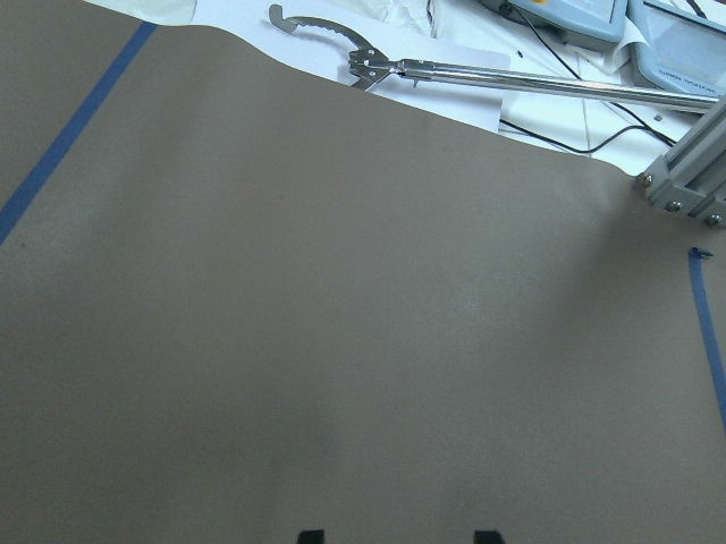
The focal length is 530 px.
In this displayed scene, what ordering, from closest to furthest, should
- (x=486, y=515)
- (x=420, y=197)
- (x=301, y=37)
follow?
(x=486, y=515) → (x=420, y=197) → (x=301, y=37)

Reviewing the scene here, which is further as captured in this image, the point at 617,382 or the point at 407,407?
the point at 617,382

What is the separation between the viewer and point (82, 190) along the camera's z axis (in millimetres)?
276

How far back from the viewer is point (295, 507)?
0.220 metres

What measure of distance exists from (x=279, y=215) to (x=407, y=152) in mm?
106

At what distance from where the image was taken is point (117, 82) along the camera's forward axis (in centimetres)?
32.3

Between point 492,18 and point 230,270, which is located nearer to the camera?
point 230,270

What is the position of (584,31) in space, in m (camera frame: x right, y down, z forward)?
(0.279, -0.308, 0.665)

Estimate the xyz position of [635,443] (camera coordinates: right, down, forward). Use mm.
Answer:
(142, 88, 276)

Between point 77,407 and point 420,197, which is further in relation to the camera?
point 420,197

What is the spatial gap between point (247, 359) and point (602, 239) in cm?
24.8

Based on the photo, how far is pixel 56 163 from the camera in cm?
28.1

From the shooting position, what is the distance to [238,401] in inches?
9.38

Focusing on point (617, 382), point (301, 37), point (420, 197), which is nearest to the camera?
point (617, 382)

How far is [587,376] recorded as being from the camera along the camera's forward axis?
29.1cm

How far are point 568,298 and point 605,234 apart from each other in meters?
0.070

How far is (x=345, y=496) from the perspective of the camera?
0.227 m

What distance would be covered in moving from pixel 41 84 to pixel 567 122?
0.515 meters

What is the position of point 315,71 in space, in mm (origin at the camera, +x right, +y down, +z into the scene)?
(-48, -203, 528)

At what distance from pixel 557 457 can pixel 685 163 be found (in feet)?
0.725

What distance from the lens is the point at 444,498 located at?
0.777 feet

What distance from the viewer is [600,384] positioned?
0.291 meters

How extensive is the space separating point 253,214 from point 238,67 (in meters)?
0.126
